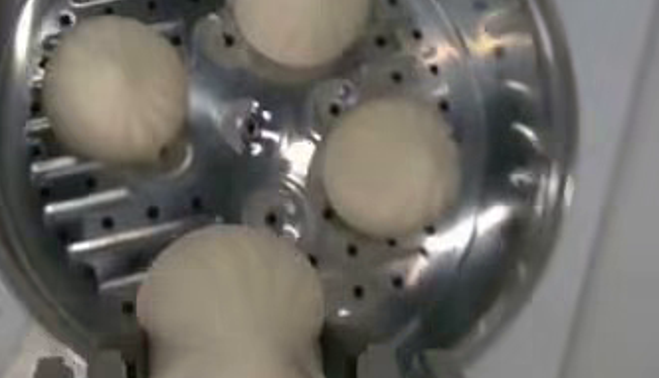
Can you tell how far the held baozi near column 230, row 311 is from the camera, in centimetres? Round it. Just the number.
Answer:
23
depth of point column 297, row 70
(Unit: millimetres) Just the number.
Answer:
360
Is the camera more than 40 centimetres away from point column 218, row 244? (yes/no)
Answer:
No
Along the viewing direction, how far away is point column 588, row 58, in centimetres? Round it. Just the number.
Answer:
64
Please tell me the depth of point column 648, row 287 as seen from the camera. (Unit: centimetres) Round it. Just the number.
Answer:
54
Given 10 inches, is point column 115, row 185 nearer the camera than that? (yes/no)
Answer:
No
